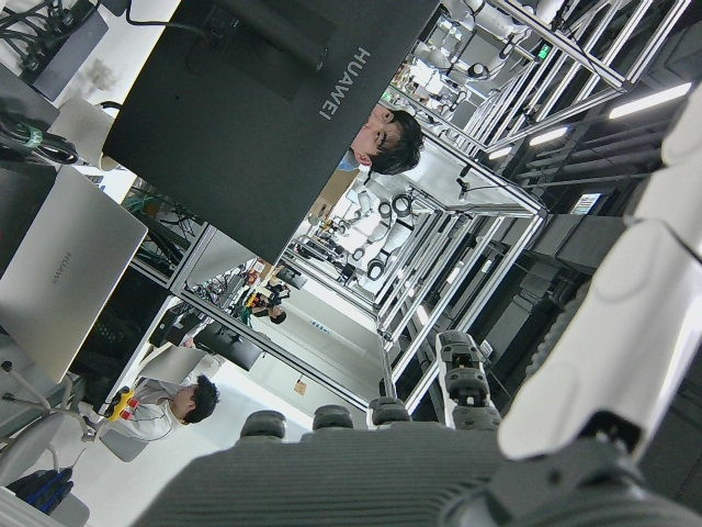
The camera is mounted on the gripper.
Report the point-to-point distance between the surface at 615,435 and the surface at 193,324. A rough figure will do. 240 cm
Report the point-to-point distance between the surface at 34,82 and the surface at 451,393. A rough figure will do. 74 cm
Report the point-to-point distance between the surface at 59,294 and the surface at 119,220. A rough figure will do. 17 cm
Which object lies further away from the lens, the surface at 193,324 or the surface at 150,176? The surface at 193,324
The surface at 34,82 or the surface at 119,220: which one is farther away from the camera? The surface at 119,220
